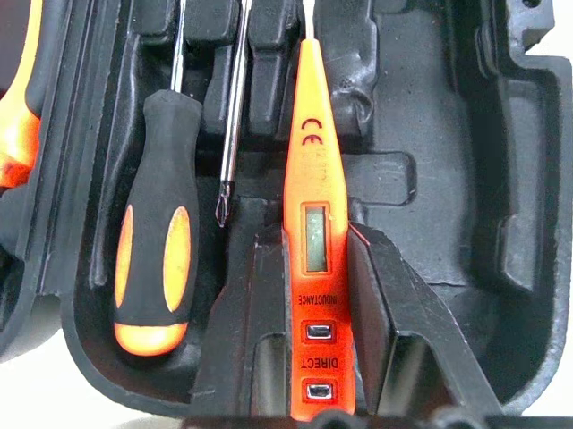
**Would the small all-orange screwdriver near <311, 224> be more than 7cm from the camera in this shot? (yes/no)**
yes

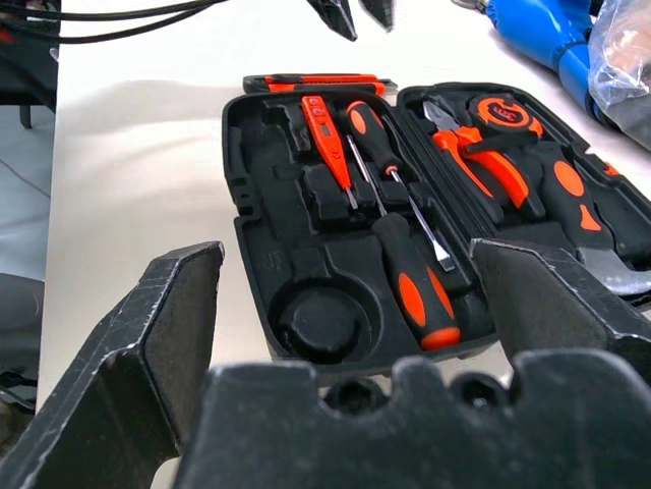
**Would the spot at <76, 371> be more than 9cm from the camera in this shot? (yes/no)**
no

